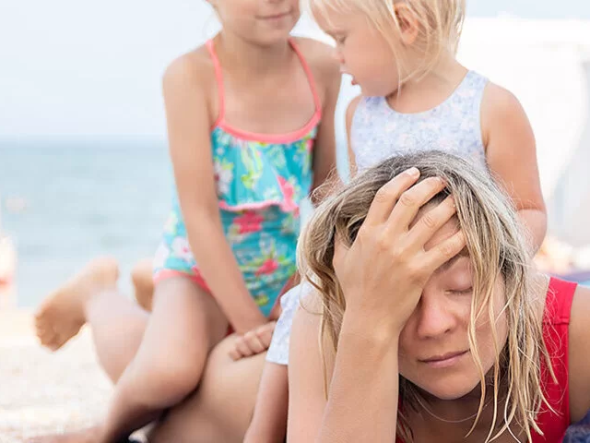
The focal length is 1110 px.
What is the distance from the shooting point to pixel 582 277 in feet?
35.0

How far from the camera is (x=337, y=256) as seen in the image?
1.92 meters

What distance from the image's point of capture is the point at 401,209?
5.81ft

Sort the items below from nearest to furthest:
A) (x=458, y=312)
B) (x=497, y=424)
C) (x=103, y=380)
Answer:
(x=458, y=312) < (x=497, y=424) < (x=103, y=380)

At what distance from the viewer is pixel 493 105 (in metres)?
2.70

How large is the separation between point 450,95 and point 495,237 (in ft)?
3.22

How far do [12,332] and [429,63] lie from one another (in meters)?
8.25

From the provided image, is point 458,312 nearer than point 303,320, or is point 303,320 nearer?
point 458,312

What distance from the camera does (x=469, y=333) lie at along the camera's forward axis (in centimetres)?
181

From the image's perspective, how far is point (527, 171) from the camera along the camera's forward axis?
269cm

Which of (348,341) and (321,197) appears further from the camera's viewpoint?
(321,197)

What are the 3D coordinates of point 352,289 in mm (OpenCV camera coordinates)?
(95, 112, 1836)

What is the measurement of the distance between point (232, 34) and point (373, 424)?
1600 millimetres

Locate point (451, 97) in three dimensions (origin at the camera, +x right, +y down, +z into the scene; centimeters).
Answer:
(39, -31, 275)

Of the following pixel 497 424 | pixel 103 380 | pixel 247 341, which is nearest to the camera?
pixel 497 424

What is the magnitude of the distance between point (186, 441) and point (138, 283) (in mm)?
1042

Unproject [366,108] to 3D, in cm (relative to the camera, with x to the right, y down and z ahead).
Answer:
(19, -30, 295)

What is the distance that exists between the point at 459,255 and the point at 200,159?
142 centimetres

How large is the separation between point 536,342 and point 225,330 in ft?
4.98

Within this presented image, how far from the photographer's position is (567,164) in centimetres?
1324

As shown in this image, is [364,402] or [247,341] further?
[247,341]

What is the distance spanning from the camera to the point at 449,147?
2.69 metres

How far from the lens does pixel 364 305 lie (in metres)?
1.81
